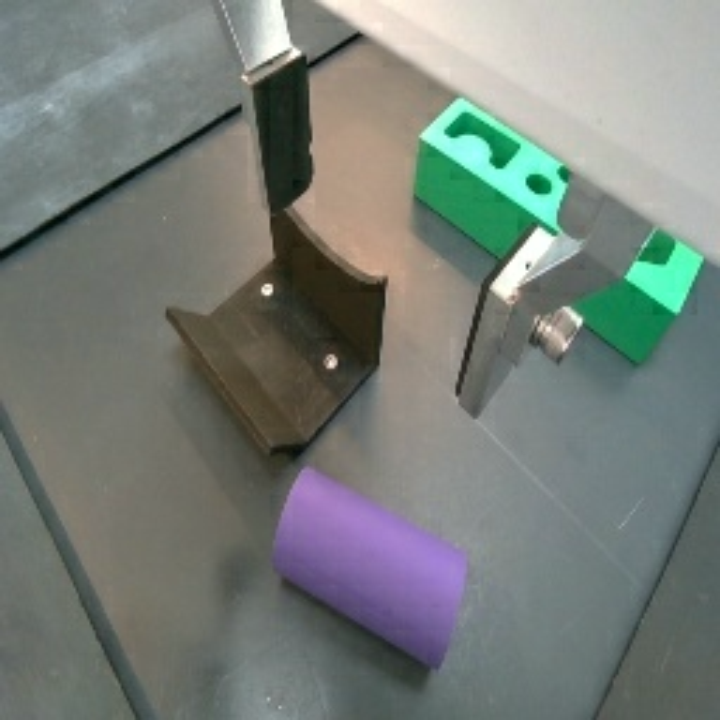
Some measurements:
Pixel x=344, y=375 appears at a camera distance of 13 inches.
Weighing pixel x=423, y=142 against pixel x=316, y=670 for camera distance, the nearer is pixel x=316, y=670.
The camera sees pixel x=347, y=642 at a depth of 10 inches.
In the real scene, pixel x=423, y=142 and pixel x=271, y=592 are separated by 12 inches, point to point.
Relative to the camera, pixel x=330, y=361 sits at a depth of 13 inches.
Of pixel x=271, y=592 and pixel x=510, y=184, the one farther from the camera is pixel x=510, y=184.
